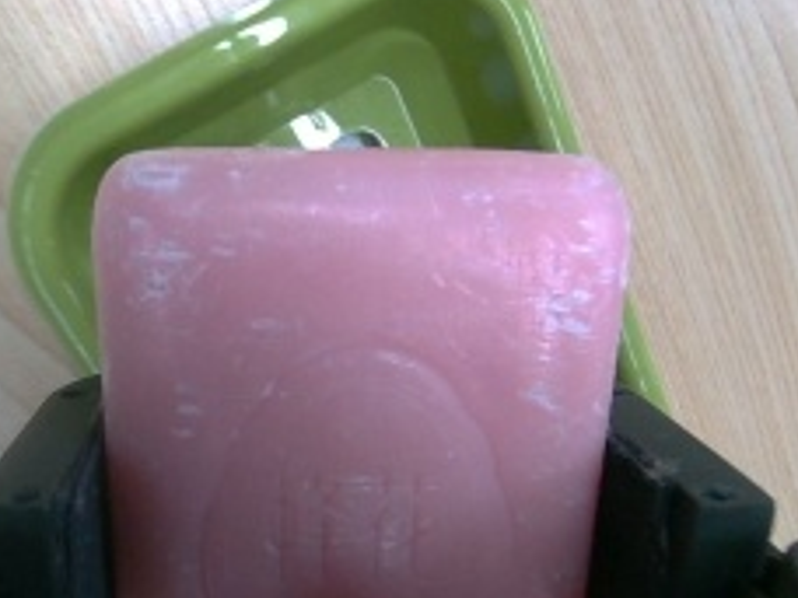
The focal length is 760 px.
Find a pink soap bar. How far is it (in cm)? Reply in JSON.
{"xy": [358, 299], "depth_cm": 7.3}
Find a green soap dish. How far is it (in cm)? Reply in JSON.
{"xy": [372, 64], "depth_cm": 14.4}
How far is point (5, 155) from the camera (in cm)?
14.1
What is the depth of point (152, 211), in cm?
7.2
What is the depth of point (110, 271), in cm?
7.5
